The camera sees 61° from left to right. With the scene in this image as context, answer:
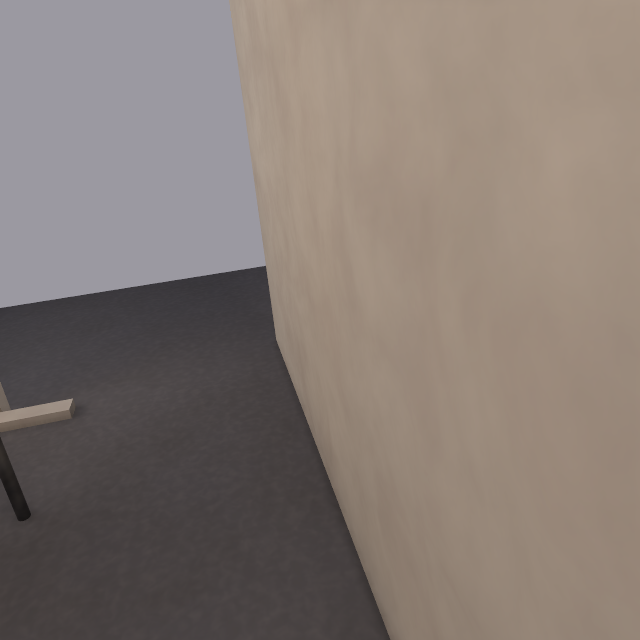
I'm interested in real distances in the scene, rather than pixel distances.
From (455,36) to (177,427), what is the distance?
2.652 meters

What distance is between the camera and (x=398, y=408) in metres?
1.189

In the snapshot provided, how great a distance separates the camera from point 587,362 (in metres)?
0.530

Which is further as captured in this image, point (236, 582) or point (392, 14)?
point (236, 582)

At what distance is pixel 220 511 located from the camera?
233.2 centimetres

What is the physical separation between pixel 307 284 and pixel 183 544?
3.816ft

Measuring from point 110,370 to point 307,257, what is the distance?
7.374 ft

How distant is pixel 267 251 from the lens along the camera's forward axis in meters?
3.377

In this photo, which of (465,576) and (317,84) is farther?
(317,84)

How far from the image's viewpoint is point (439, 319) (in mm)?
874

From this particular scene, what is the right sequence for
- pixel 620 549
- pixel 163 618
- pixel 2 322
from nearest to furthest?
1. pixel 620 549
2. pixel 163 618
3. pixel 2 322

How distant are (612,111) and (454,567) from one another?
855 mm

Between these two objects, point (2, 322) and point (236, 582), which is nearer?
point (236, 582)

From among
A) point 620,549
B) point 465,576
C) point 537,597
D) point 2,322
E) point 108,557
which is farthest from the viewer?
point 2,322

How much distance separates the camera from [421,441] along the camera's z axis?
1.073m

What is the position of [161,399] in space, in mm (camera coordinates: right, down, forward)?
(-956, 479, 3250)

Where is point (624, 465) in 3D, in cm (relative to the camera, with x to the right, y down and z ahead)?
(28.4, 13.6, 50.4)

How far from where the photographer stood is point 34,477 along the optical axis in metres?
2.670

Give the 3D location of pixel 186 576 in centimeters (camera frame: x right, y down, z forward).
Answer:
(-50.3, 96.7, 203.2)

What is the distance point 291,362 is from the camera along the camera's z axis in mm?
3148

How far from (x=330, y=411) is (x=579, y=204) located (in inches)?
65.74

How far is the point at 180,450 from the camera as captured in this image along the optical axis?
2.762m

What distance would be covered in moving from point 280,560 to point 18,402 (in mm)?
2220
